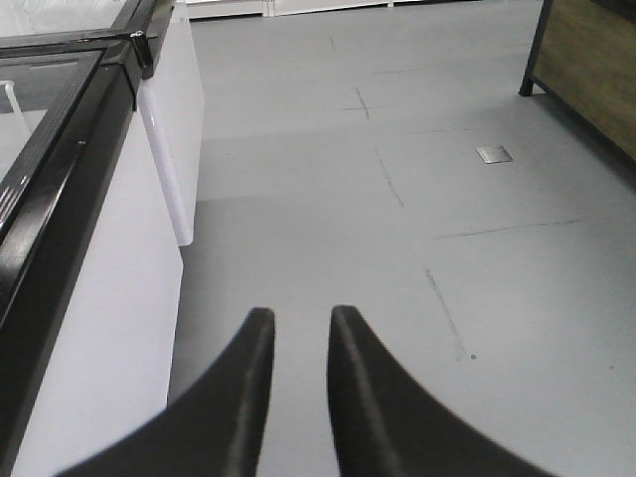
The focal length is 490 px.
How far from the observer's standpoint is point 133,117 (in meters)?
0.81

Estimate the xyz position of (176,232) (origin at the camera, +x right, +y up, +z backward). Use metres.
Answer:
(-0.289, -0.034, -1.092)

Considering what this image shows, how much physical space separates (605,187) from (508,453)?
2046mm

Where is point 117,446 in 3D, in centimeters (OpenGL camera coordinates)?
(-2.3, -2.8, -6.0)

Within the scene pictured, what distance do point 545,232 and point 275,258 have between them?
894mm

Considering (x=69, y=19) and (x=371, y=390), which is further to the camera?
(x=69, y=19)

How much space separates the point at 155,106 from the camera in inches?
36.42

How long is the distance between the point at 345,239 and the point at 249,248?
0.32 metres

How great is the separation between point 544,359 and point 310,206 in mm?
888

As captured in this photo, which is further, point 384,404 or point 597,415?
point 597,415

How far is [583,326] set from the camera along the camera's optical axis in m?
1.33

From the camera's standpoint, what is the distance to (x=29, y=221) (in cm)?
44.6

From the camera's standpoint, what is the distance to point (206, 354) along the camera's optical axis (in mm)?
1303

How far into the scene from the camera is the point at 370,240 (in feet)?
5.33

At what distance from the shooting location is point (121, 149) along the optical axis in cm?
72.5

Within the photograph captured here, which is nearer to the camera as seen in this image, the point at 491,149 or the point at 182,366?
the point at 182,366

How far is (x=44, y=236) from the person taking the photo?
0.43 meters

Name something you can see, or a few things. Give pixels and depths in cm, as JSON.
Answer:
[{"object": "white chest freezer", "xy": [120, 299], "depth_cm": 65.6}]
